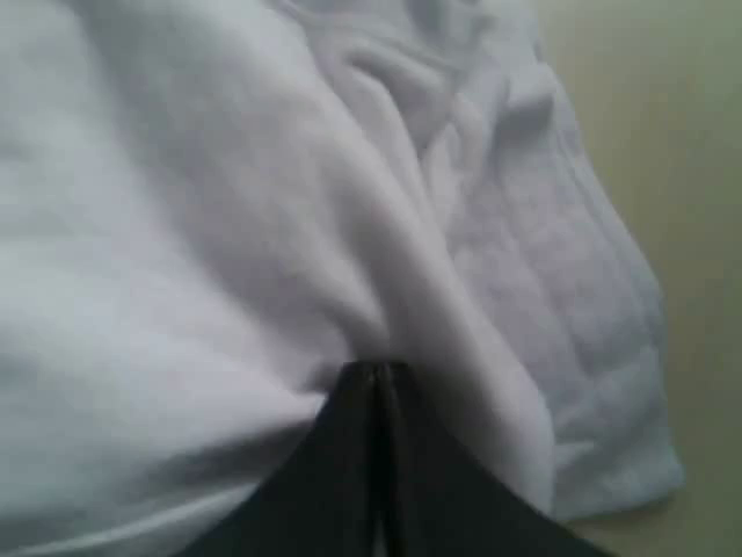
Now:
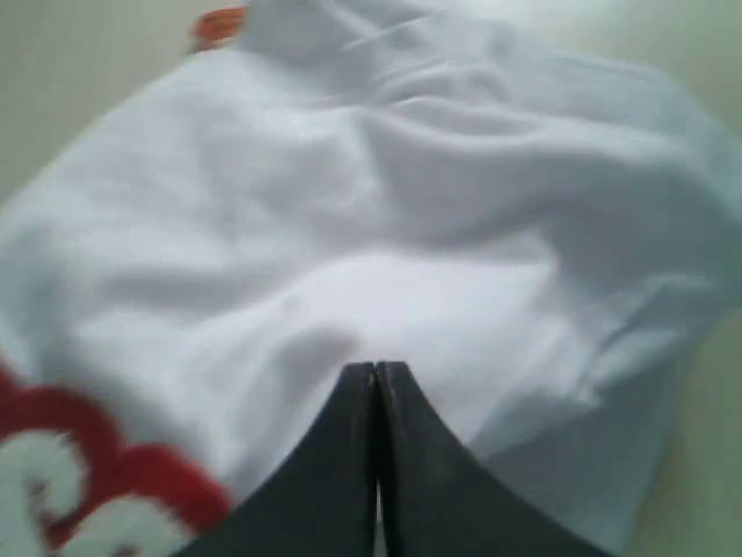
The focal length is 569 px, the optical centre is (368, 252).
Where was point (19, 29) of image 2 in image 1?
out of view
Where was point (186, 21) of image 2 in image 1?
out of view
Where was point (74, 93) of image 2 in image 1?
out of view
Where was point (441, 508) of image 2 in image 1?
on the gripper
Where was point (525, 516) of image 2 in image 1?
on the gripper
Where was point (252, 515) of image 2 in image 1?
on the gripper
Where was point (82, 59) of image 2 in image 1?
out of view
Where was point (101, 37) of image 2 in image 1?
out of view
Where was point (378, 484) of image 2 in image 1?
on the gripper
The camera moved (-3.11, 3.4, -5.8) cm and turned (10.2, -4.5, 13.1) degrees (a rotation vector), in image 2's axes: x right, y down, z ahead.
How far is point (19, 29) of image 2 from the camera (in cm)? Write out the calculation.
Same point in image 1: out of view, so can't triangulate
Depth by eye ≈ 27.3 cm
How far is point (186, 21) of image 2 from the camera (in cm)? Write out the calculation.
Same point in image 1: out of view, so can't triangulate
Depth by eye ≈ 27.2 cm
